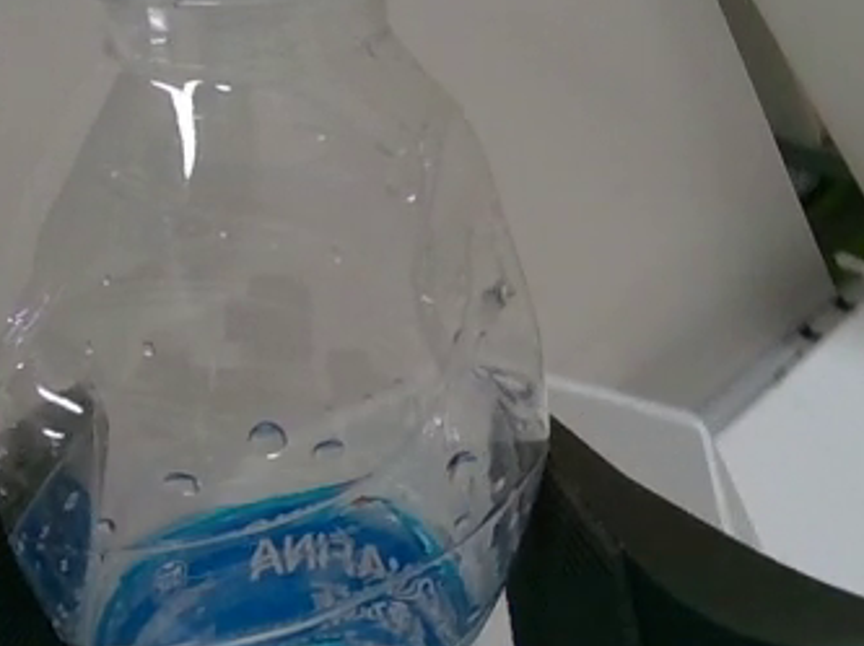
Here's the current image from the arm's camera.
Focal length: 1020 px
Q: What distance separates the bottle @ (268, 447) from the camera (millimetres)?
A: roughly 95 mm
